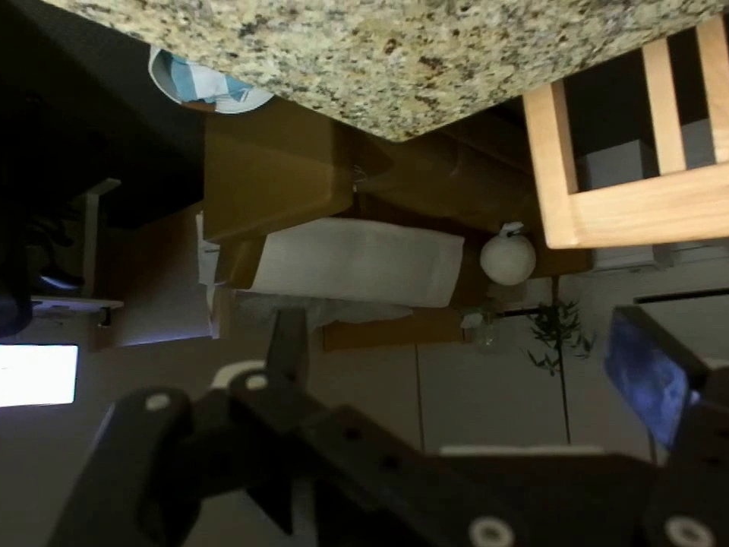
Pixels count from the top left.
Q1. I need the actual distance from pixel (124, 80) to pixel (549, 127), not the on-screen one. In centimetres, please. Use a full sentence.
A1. In the real scene, pixel (124, 80) and pixel (549, 127) are separated by 206.0 cm, point to point.

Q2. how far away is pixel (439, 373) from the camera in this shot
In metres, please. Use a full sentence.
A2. The distance from the camera to pixel (439, 373) is 3.738 m.

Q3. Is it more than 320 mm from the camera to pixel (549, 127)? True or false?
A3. true

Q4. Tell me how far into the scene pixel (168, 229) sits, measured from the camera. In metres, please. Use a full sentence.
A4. From where the picture was taken, pixel (168, 229) is about 2.726 m away.

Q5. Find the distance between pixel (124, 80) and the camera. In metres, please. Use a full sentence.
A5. Pixel (124, 80) is at a depth of 2.140 m.

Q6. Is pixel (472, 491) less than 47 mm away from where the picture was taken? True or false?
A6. false

